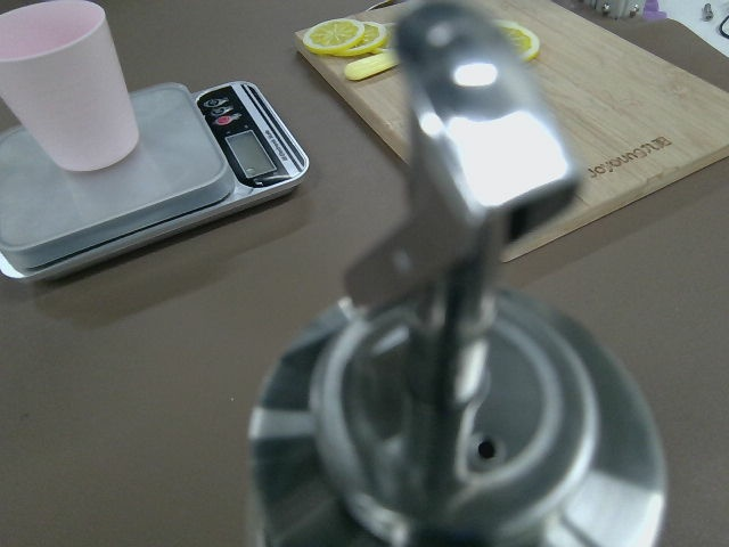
How far away does the cup at <68, 84> sit from the point where this was shot?
291 mm
How far is the spot at pixel <326, 294> from where the picture was taken?
315 mm
The spot at pixel <410, 519> and the spot at pixel <31, 367>: which one is nearer to the camera?
the spot at pixel <410, 519>
Find the distance between the spot at pixel <508, 132> and the camera.
81 mm
I need to know which of the spot at pixel <215, 278> and the spot at pixel <437, 229> is farther from the camera.
the spot at pixel <215, 278>
Compute the depth of the spot at pixel <656, 57> in camera coordinates.
434 mm
Can you measure the spot at pixel <508, 132> to the cup at <68, 84>?
292 mm
